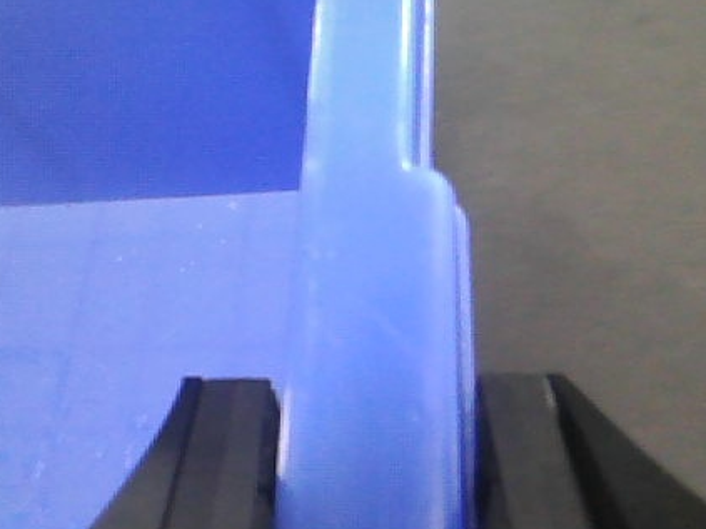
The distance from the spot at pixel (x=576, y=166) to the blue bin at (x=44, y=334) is 0.372 m.
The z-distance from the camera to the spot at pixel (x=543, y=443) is 0.098 m.
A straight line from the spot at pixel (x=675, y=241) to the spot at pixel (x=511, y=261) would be 0.102 m long.
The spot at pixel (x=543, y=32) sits 0.627 m from the camera.
